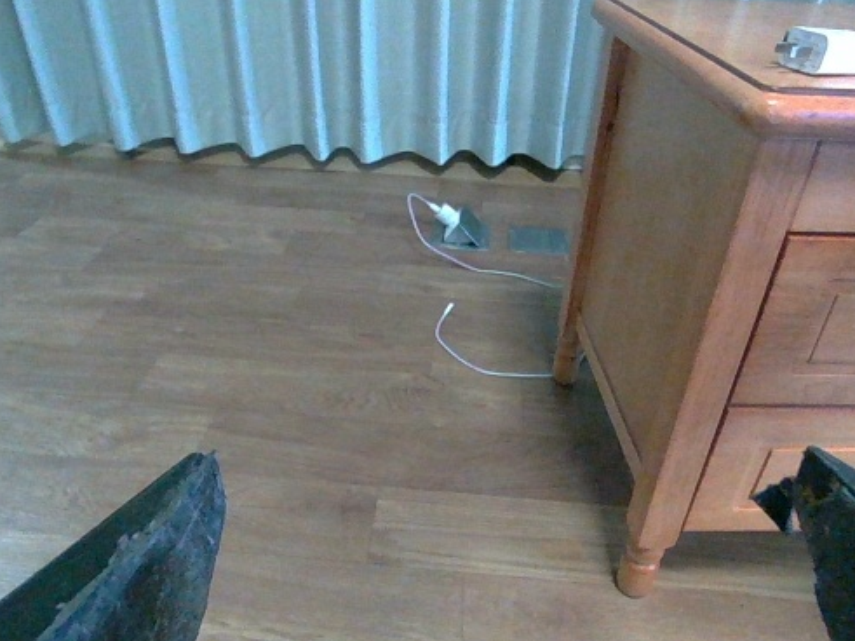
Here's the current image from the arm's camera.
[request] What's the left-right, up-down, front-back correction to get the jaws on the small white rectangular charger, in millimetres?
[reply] right: 238 mm, then up: 15 mm, then forward: 378 mm
